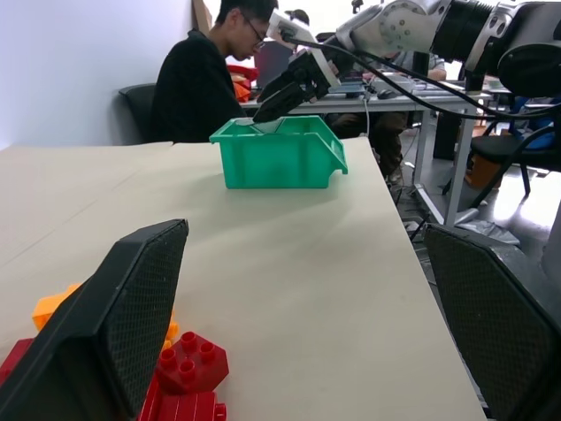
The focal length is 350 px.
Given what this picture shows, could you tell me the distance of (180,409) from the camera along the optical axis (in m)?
0.167

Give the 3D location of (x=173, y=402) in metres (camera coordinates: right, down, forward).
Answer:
(-0.052, 0.095, 0.169)

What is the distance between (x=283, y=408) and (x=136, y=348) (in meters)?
0.147

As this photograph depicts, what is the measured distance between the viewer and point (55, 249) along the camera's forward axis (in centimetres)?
35.8

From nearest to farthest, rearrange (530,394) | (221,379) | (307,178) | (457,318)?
(530,394), (457,318), (221,379), (307,178)

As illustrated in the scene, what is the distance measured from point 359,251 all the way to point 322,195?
0.476ft

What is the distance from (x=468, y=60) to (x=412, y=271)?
0.228 m

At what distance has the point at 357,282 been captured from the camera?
291 millimetres

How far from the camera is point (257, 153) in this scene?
18.22 inches

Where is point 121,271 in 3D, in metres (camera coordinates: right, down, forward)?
(-0.030, 0.012, 0.066)

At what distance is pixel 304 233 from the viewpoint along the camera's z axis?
376 mm

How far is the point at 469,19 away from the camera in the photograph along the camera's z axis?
338 mm

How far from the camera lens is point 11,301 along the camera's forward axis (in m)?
0.284

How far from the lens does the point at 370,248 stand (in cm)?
34.3

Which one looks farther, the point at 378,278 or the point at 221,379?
the point at 378,278

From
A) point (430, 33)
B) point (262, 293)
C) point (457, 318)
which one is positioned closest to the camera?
point (457, 318)

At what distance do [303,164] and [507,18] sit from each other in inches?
10.19

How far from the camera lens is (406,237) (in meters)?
0.358

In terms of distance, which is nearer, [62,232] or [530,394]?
[530,394]

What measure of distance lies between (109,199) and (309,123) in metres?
0.312

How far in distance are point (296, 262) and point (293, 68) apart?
0.243 meters

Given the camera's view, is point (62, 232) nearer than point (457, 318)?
No

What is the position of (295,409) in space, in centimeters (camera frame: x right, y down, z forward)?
(0.8, 10.7, 18.6)
